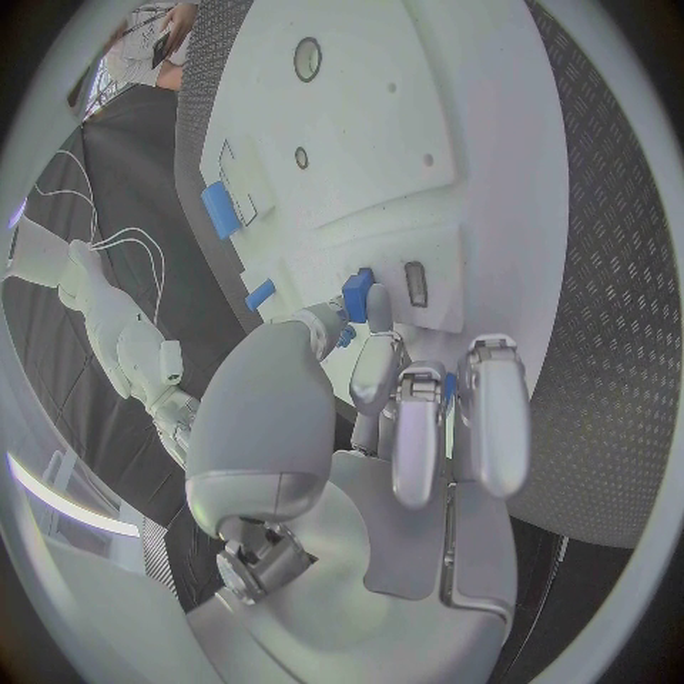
[request] Estimate the real-world distance between pixel x=423, y=270 and pixel x=220, y=275.
[reply] It's about 56.8 cm.
[request] Estimate the real-world distance between pixel x=394, y=161 and pixel x=502, y=297.
[reply] It's about 7.9 cm.
[request] Estimate the real-world distance between pixel x=499, y=211 and pixel x=346, y=208.
[reply] It's about 8.5 cm.
[request] depth from camera for pixel x=423, y=270
[reply] It's roughly 10.0 cm from the lens.
